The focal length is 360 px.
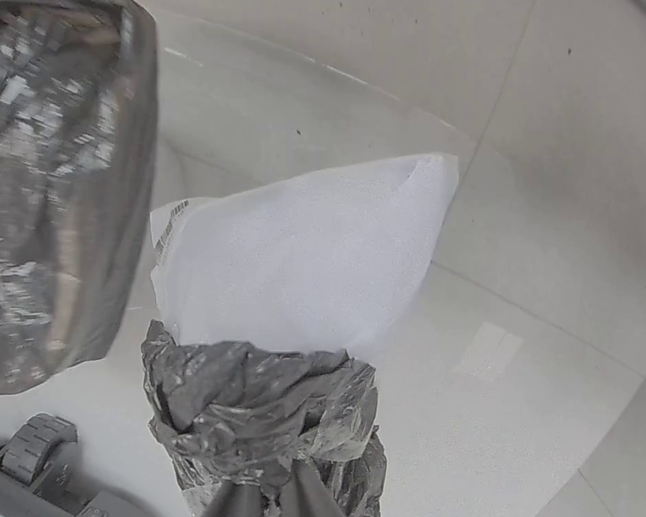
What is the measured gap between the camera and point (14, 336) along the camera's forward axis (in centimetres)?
14.0

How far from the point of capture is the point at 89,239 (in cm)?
13.7

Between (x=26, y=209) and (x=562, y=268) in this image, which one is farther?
(x=562, y=268)

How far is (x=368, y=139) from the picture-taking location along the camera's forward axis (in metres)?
0.375

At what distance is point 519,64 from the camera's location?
36.3cm

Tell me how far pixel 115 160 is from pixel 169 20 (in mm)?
305

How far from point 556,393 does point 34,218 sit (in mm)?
625

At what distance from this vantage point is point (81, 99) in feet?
0.394

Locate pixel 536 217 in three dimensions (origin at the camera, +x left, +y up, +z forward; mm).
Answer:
(-258, 50, 406)

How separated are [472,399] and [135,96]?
1.663 feet

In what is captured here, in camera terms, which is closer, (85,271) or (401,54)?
(85,271)

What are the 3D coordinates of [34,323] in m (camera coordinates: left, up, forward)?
(0.141, -0.032, 0.140)

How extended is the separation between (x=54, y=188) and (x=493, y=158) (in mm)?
413

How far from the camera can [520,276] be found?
422mm

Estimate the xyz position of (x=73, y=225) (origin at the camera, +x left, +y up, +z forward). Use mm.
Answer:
(107, 15, 131)

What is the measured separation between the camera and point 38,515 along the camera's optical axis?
268 millimetres

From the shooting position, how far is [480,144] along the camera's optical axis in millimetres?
382

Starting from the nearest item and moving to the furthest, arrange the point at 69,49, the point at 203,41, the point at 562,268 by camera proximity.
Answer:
the point at 69,49 → the point at 203,41 → the point at 562,268

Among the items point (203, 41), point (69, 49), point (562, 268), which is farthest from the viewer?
point (562, 268)

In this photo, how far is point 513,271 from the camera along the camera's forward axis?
42.0cm

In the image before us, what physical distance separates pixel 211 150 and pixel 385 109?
7.55 inches

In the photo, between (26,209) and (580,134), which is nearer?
(26,209)

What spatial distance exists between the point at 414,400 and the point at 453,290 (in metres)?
0.155
